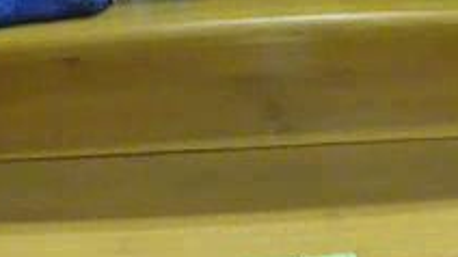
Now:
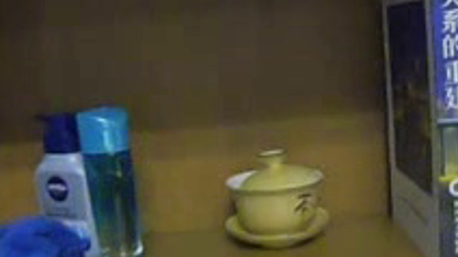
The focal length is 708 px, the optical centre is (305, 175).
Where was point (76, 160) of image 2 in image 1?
out of view
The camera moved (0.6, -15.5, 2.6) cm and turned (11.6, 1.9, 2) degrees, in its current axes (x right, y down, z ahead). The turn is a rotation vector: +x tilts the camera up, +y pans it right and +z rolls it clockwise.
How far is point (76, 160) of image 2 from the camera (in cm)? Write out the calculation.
Match in image 1: out of view, so can't triangulate
Depth ≈ 56.7 cm
